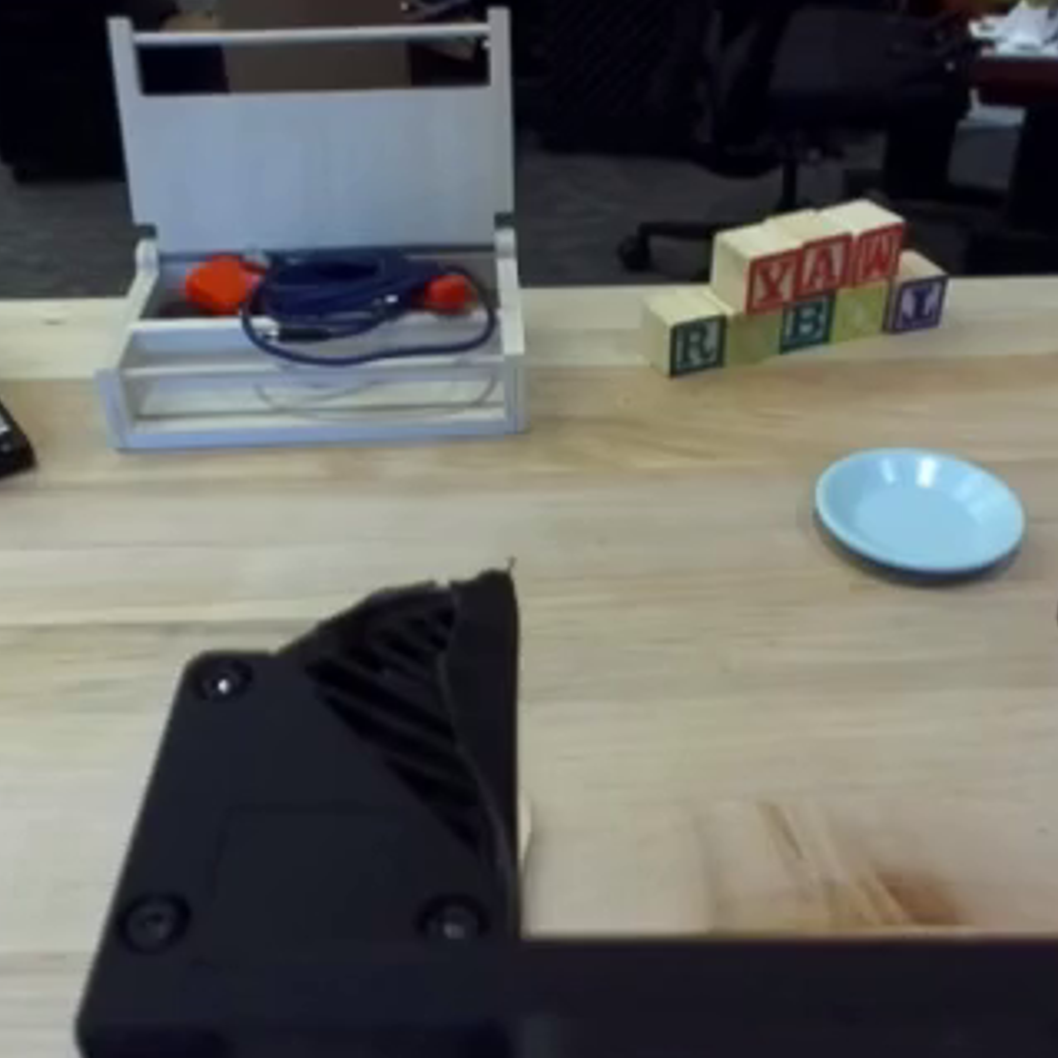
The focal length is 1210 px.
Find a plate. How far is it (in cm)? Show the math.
Pixel: (917, 505)
Endpoints: (818, 498), (1022, 524)
Span in pixels = √((1022 - 818)² + (524 - 498)²) = 206 px
True span ≈ 7.7 cm
Distance from the camera = focal length × true span / span in pixels = 1210 × 7.7 / 206 = 45.2 cm
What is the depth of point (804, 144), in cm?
217.4
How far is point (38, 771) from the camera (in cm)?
38.8
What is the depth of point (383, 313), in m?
0.54
